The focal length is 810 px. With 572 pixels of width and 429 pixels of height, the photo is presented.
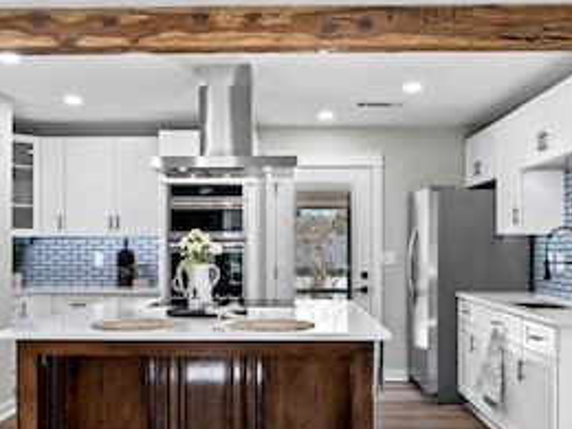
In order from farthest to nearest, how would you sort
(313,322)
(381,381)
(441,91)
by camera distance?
1. (381,381)
2. (441,91)
3. (313,322)

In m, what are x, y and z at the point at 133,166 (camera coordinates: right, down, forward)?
(-1.28, -0.40, 6.79)

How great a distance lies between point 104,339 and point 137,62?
2019 mm

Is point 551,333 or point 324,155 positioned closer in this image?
point 551,333

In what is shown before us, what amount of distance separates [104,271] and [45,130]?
1.33 m

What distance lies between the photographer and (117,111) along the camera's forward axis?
633 cm

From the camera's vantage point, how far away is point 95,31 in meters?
3.66

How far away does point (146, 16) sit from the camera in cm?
366

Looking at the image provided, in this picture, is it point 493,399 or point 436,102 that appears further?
point 436,102

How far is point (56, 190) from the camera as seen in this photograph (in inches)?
267

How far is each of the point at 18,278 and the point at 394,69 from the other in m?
3.70

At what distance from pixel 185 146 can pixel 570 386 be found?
3.70m

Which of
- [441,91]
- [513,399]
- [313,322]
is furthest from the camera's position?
[441,91]

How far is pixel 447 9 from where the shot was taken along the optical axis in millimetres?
3629

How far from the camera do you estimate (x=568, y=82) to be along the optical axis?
4.56 m

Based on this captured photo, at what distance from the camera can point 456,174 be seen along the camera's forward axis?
7.11 metres

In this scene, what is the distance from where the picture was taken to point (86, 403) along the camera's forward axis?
142 inches

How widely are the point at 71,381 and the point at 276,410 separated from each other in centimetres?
93

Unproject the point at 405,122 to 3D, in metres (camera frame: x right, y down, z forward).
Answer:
(1.00, -0.76, 6.79)

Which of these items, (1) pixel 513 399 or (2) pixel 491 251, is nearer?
(1) pixel 513 399

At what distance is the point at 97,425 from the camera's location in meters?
3.60

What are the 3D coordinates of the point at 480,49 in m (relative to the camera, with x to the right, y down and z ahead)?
(0.87, -0.74, 3.69)

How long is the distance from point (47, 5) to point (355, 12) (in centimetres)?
136
